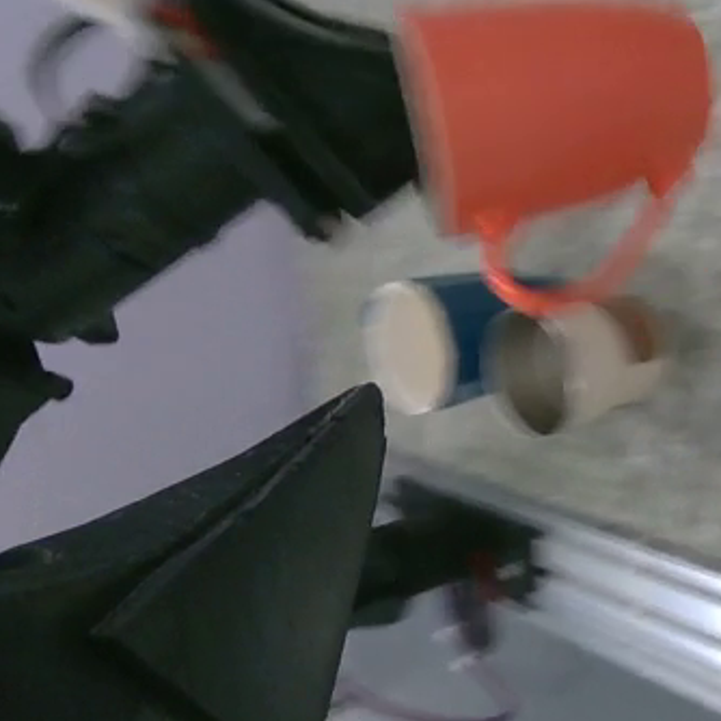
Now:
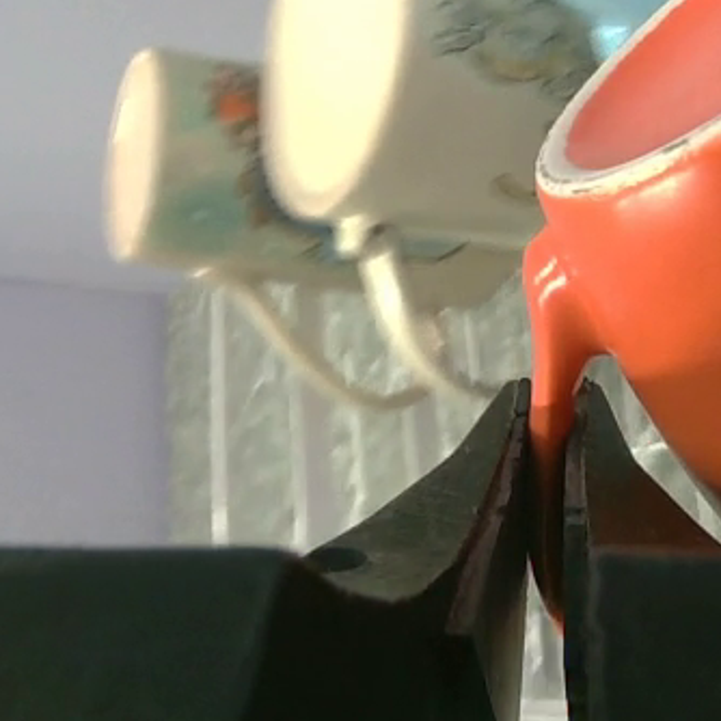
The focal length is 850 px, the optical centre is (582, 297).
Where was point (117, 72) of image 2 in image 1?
out of view
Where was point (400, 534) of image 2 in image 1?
on the gripper
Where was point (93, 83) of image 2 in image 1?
out of view
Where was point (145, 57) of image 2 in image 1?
out of view
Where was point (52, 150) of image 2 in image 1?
out of view
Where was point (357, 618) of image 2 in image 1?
on the gripper
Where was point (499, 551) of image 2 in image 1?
on the gripper
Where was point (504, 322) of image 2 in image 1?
out of view
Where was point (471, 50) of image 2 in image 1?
out of view
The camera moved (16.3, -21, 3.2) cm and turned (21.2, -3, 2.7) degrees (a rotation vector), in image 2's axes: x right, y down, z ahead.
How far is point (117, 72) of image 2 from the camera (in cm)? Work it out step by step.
Match in image 1: out of view, so can't triangulate
Depth ≈ 52.6 cm
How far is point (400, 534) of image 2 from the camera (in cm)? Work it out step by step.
Match in image 1: it moves with the camera, so can't triangulate
Depth ≈ 8.2 cm
